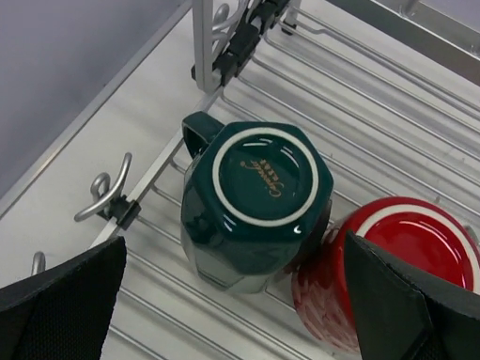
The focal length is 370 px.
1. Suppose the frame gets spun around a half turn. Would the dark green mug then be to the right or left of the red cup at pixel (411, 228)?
Right
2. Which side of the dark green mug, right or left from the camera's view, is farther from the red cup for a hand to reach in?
Left
